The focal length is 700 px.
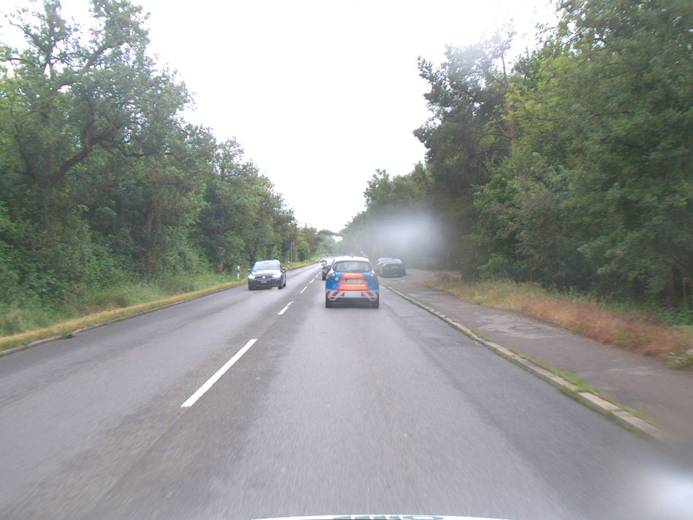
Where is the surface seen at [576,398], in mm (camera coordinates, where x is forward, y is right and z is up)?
(7910, 2609, -1491)

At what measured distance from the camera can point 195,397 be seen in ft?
25.5

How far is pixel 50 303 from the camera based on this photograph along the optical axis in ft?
71.4

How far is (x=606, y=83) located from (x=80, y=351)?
11.9m

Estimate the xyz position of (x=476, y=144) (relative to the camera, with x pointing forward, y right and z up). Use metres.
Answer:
(30.78, 5.72, 4.86)

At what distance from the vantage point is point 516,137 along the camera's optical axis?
32.8m

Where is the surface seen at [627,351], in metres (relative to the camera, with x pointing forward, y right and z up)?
(10.81, 4.35, -1.34)

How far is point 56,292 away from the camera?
72.5 ft

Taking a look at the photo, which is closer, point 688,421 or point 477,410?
point 688,421

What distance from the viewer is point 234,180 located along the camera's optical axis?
175 feet

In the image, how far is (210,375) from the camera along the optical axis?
9.16 meters

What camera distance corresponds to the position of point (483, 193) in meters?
26.5

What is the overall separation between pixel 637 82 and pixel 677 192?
302 cm

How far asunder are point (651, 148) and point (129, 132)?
1726 centimetres

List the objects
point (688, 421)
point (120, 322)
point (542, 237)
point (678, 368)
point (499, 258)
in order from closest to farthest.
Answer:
point (688, 421)
point (678, 368)
point (120, 322)
point (542, 237)
point (499, 258)

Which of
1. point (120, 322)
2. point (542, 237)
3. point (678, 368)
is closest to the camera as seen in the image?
point (678, 368)

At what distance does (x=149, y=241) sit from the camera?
34387 mm

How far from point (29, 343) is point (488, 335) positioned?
888 cm

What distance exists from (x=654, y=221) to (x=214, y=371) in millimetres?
8890

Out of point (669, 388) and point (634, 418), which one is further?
point (669, 388)

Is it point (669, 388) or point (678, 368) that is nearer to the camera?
point (669, 388)

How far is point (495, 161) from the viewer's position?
32085mm

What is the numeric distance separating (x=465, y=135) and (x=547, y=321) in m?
17.2
